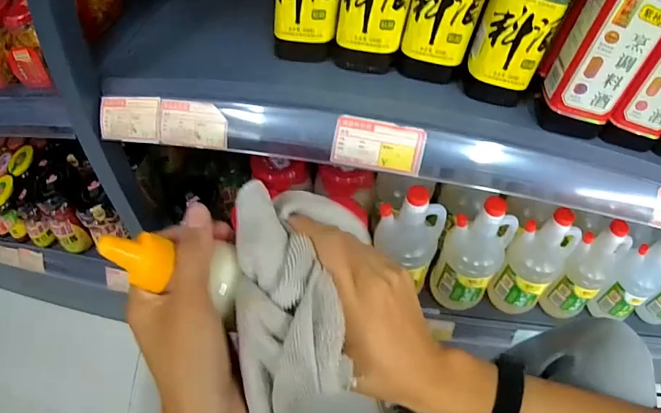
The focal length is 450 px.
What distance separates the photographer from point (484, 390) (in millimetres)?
281

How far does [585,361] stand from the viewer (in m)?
0.332

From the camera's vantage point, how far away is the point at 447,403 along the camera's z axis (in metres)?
0.279

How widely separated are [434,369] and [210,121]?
0.276 meters

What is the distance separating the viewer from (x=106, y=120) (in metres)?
0.404

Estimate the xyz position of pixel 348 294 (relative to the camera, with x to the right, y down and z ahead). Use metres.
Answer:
(0.010, 0.053, 0.271)

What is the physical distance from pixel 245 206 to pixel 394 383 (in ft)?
0.488

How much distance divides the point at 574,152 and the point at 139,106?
407 millimetres

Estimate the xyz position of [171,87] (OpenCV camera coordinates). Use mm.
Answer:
(-159, -114, 402)

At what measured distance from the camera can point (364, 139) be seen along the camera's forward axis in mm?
372

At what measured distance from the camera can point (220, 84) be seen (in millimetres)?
399

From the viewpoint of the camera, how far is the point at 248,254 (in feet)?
0.863

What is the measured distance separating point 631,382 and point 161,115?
49.5 centimetres

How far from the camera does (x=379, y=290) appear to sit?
282 millimetres

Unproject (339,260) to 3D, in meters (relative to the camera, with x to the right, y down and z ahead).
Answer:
(0.005, 0.033, 0.273)

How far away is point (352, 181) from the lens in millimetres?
659
